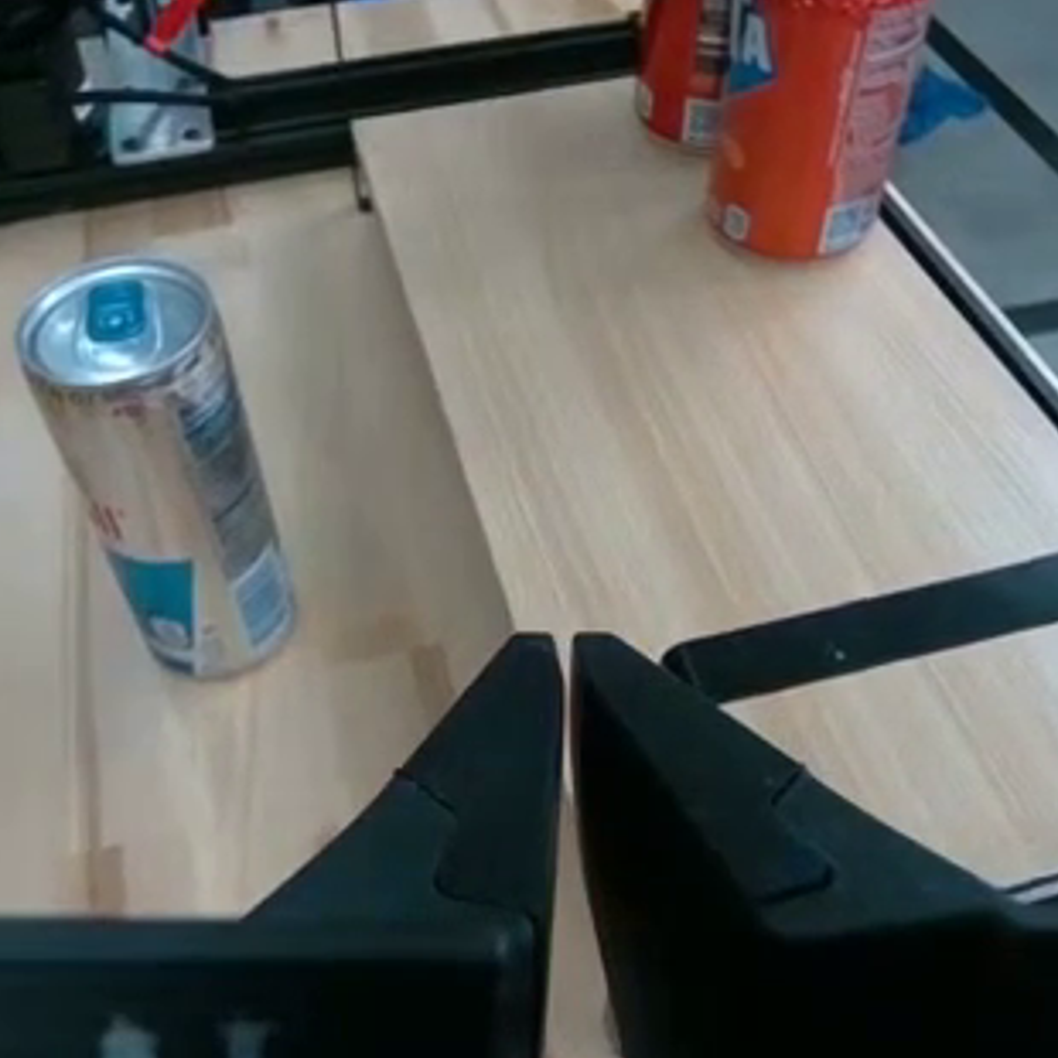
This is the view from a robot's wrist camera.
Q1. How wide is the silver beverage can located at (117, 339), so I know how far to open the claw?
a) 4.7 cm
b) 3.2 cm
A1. a

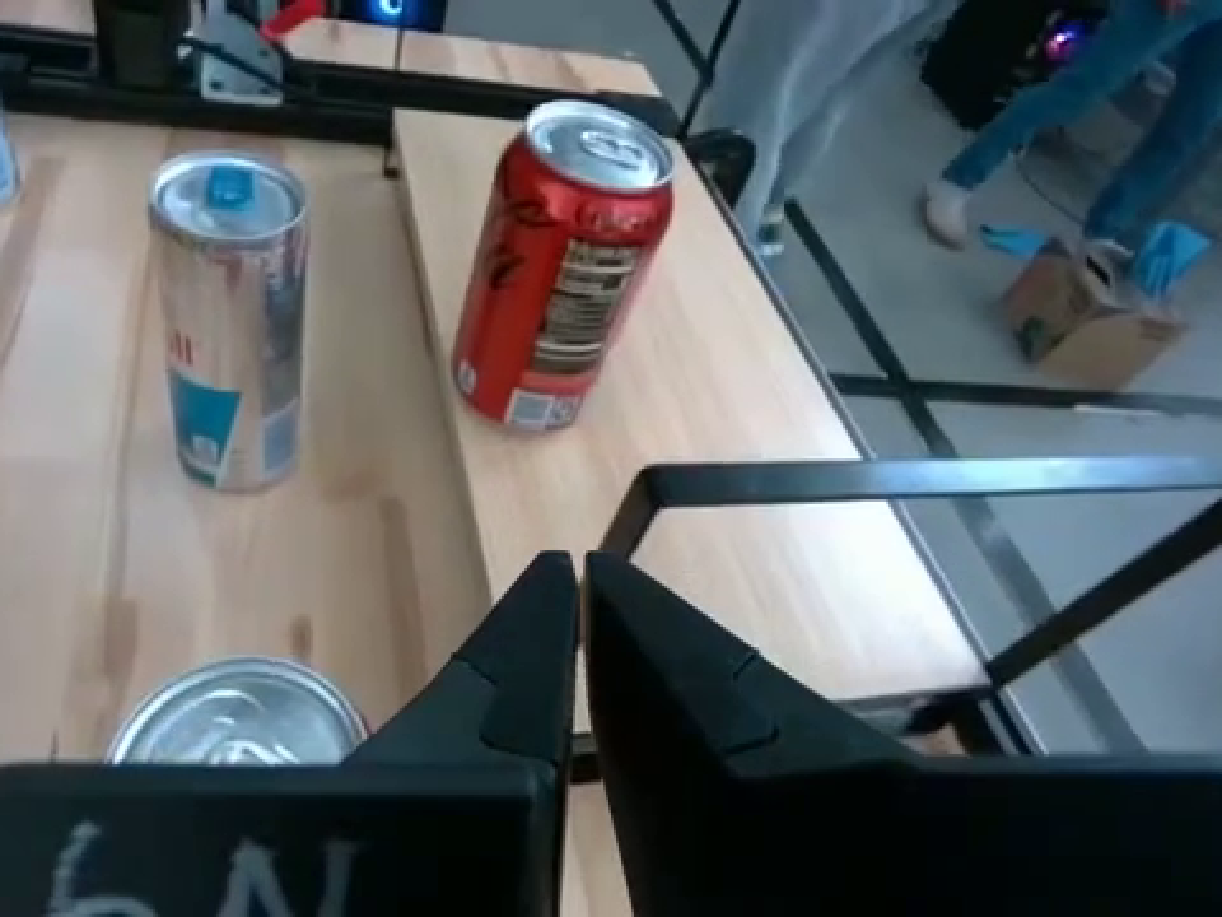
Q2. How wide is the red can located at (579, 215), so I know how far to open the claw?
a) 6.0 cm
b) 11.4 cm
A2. a

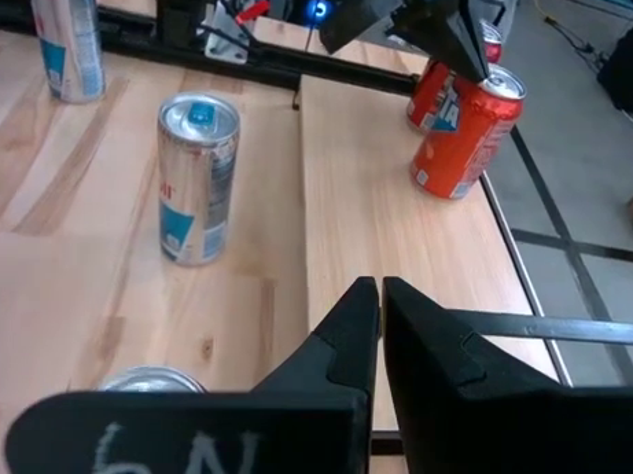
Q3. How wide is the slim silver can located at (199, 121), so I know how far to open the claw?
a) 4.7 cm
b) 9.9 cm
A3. a

